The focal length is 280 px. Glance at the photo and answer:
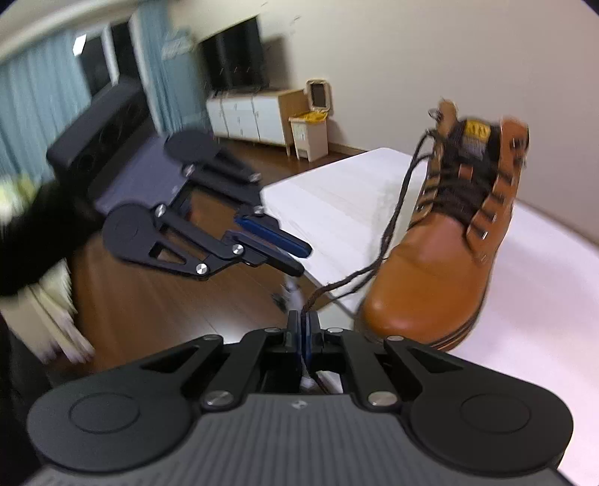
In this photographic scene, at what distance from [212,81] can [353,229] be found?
339.0 centimetres

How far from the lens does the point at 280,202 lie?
18.18 inches

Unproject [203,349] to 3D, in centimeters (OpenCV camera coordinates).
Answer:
(-3.0, 2.9, 7.6)

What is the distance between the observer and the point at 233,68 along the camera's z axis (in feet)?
7.979

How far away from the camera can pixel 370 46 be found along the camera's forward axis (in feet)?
4.961

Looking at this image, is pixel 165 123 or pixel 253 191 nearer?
pixel 253 191

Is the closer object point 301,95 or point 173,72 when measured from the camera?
point 301,95

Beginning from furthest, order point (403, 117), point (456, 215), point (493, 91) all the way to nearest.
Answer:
point (403, 117)
point (493, 91)
point (456, 215)

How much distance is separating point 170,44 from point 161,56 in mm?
221

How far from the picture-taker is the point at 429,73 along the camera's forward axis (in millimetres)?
1342

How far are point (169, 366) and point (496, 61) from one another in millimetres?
1770

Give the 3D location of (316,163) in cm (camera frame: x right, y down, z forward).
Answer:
(11.5, -78.2, 228.6)

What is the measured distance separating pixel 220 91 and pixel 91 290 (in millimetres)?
2607

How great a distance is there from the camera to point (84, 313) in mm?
1269

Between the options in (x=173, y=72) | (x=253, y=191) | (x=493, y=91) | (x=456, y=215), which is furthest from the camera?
(x=173, y=72)

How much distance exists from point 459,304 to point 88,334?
167.5 centimetres

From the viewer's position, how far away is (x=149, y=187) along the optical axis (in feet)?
0.492

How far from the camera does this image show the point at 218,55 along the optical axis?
245.1cm

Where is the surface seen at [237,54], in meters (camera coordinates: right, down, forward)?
(-0.681, -2.067, 2.266)

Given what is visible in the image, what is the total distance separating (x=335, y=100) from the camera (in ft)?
6.785

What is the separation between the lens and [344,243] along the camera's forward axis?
0.364m

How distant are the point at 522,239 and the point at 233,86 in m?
3.113

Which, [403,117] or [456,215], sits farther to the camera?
[403,117]
